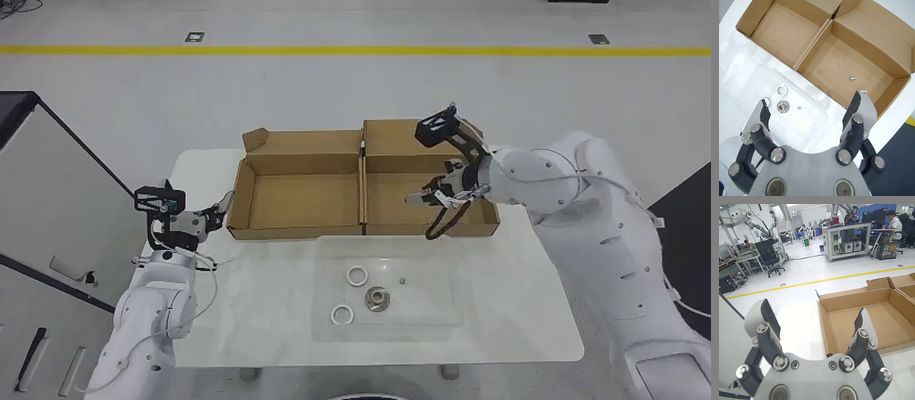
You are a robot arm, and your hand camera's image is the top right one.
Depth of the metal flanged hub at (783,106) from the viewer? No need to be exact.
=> About 37cm.
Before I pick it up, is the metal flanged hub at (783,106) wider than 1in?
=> Yes
